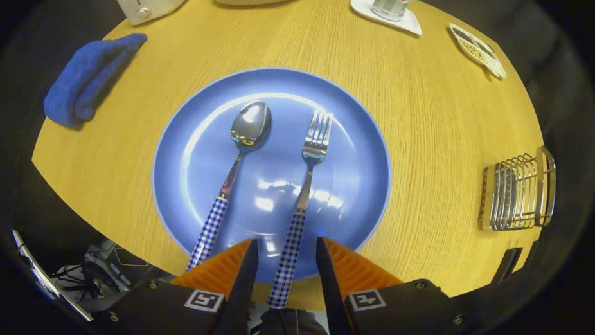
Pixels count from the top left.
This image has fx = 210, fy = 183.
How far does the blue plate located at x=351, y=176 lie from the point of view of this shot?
18.5cm.
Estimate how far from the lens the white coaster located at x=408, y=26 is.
26.6cm.
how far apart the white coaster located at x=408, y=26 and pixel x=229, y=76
35.6cm.
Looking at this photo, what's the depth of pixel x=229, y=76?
17.9cm.
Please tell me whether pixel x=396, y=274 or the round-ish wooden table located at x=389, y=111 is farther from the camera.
The round-ish wooden table located at x=389, y=111.
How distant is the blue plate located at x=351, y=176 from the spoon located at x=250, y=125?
10.4cm.
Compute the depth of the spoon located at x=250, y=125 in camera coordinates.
18.0cm.
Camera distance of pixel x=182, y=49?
23.5cm.
